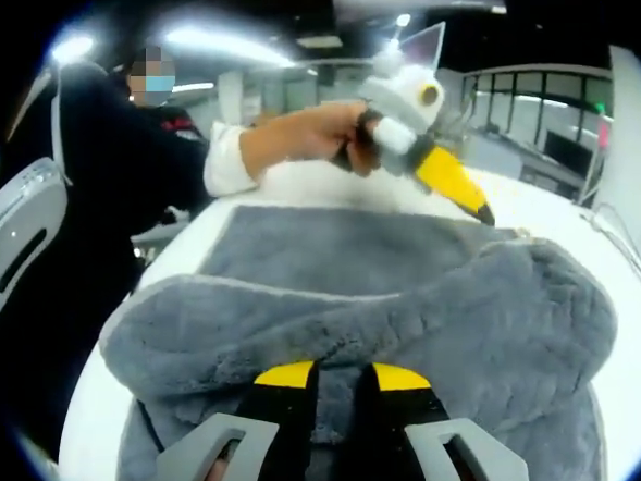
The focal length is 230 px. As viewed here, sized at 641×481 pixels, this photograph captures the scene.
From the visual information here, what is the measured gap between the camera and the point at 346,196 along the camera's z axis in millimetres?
305

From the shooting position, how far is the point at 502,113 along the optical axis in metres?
3.166

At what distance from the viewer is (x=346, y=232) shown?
0.230m

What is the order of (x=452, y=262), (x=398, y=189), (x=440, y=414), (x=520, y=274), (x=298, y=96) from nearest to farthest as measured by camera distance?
(x=440, y=414) → (x=520, y=274) → (x=452, y=262) → (x=398, y=189) → (x=298, y=96)

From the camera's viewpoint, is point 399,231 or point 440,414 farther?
point 399,231

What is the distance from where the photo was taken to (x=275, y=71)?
3.446 metres

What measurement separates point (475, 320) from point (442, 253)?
0.101 metres

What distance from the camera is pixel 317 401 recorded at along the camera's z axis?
8.9cm

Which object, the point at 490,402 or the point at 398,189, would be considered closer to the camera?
the point at 490,402

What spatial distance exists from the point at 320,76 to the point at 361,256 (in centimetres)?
444.6

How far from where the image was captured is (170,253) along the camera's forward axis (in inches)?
8.74

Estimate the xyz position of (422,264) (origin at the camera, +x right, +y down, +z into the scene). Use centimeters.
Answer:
(8.8, 2.0, 18.4)

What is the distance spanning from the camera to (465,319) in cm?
10.5

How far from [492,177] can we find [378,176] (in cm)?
33.1

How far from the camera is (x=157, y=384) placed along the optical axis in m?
0.086

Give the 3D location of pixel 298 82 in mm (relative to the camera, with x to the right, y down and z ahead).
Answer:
(-445, -2934, 3516)

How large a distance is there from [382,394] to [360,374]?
27mm

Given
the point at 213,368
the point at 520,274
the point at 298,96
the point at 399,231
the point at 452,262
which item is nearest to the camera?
the point at 213,368

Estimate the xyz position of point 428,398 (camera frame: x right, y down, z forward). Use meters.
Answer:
(0.039, 0.058, 0.063)

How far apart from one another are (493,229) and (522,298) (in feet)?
0.497

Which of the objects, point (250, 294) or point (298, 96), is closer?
point (250, 294)

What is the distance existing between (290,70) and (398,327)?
4.683m

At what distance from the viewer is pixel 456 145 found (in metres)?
2.550
